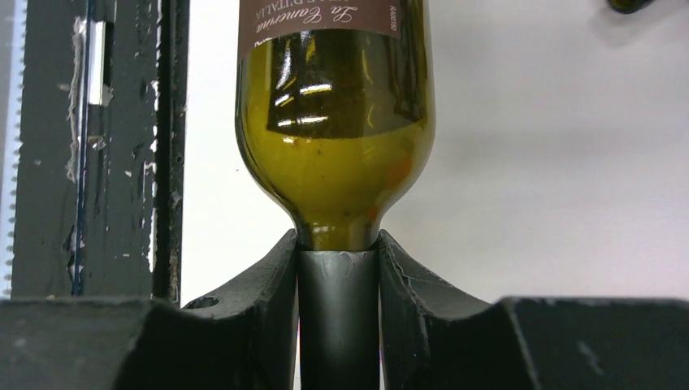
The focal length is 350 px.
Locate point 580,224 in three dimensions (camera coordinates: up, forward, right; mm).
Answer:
(-19, 237, 162)

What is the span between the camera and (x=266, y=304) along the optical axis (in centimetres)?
7.5

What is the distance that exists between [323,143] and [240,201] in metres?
0.173

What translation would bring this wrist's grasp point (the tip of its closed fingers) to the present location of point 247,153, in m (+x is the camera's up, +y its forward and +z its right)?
(0.031, -0.032, -0.030)

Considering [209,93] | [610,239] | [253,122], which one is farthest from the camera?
[209,93]

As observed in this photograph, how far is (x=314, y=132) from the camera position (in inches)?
4.06

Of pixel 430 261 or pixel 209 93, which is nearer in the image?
pixel 430 261

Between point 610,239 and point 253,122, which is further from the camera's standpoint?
point 610,239

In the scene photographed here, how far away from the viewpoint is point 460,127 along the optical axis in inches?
9.89

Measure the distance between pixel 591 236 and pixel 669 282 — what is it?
0.055 meters

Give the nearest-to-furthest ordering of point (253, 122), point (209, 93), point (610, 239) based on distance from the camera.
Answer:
point (253, 122) < point (610, 239) < point (209, 93)

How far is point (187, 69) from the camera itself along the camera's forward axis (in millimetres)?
276

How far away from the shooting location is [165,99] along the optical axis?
275mm

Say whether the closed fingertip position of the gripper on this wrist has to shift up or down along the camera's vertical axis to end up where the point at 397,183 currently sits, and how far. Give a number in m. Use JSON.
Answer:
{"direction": "up", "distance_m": 0.021}

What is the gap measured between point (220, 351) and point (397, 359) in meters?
0.054

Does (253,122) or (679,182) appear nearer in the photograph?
(253,122)

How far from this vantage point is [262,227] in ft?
0.843

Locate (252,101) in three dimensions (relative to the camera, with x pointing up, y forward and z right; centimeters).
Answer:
(3.0, 11.1, -2.9)

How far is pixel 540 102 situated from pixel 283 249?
225 mm

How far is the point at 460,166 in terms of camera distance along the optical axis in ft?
0.815

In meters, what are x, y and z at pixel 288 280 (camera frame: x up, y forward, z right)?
(-0.025, 0.103, -0.016)

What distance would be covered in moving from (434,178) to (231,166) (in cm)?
14.9

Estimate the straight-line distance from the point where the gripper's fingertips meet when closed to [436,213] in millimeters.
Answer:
118

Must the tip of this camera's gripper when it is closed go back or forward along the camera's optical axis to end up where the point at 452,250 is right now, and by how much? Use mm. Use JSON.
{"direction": "forward", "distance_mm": 94}

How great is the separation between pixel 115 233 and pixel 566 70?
1.158ft

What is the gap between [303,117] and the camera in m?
0.103

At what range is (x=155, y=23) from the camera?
281mm
